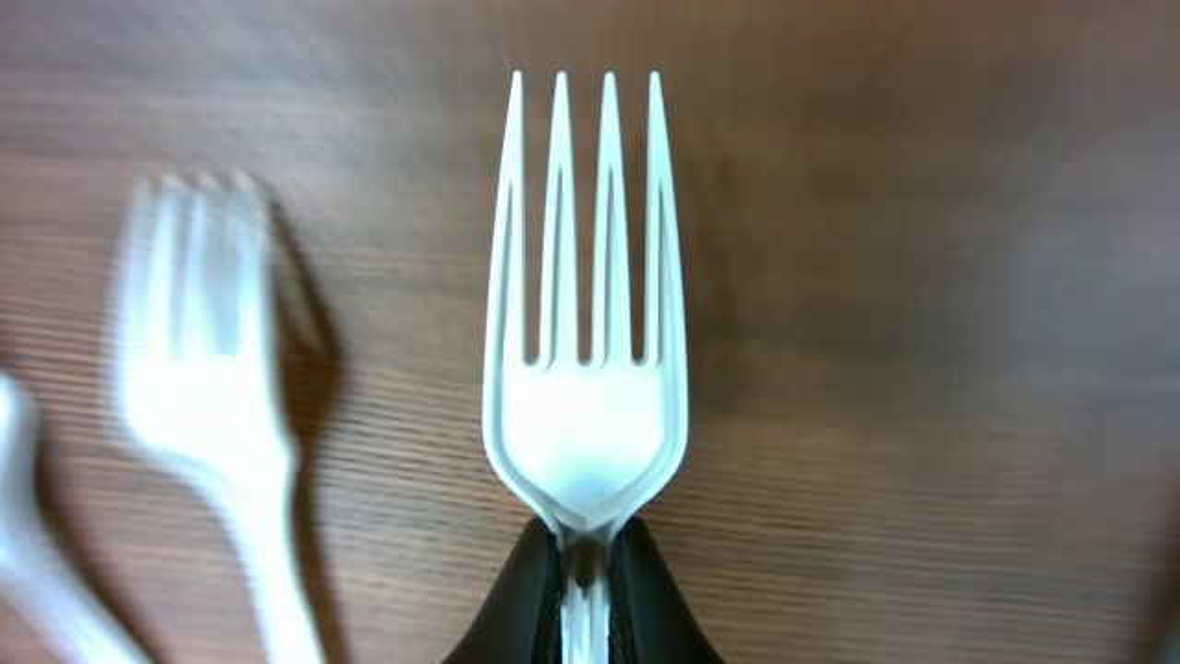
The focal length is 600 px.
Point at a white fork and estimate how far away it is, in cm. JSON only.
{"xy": [546, 408], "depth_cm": 11.1}
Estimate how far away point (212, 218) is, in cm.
11.3
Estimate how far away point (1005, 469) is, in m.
0.13
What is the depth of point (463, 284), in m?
0.12
